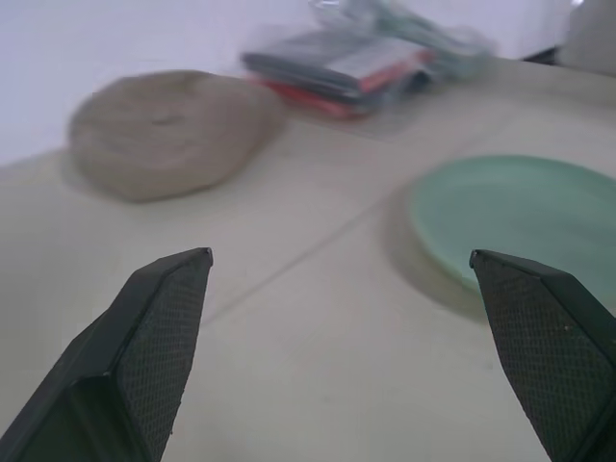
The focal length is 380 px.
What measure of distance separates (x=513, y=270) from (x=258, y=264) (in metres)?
0.242

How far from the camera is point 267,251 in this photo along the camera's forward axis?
12.68 inches

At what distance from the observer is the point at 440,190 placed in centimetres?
35.4

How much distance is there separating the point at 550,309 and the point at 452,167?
0.320 meters

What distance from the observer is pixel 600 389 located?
0.196ft

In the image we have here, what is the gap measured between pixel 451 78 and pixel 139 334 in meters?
0.627

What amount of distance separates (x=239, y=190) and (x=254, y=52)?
1.042 ft

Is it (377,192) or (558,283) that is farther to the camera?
(377,192)

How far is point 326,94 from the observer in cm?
50.8

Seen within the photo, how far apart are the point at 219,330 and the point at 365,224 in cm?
15.5

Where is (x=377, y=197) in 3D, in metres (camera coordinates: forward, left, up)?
(0.373, -0.067, 0.033)

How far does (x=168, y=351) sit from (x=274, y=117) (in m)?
0.466

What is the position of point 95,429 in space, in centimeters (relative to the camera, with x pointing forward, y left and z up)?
(5.7, 3.2, -3.0)

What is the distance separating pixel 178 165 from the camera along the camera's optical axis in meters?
0.396

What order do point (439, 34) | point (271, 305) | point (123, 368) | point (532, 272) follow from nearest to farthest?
point (123, 368)
point (532, 272)
point (271, 305)
point (439, 34)

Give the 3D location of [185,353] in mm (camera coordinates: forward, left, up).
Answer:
(82, 27, -26)

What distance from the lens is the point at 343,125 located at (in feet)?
1.663

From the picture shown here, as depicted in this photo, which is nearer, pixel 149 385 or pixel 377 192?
pixel 149 385

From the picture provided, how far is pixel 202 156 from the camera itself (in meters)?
0.404

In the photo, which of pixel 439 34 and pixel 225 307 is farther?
pixel 439 34

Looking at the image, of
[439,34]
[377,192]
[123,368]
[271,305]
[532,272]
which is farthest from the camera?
[439,34]

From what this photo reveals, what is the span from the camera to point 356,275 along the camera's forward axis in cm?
29.1

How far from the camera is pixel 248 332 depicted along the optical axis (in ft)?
0.842
